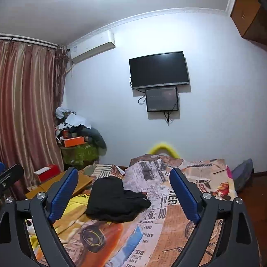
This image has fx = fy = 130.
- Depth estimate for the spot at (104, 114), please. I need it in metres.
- 1.83 m
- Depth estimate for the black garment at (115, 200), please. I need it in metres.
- 0.54 m
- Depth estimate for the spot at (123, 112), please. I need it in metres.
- 1.73 m
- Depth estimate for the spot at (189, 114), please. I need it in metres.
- 1.43 m
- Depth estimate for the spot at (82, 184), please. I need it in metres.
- 0.83 m
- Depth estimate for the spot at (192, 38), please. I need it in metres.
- 1.18 m
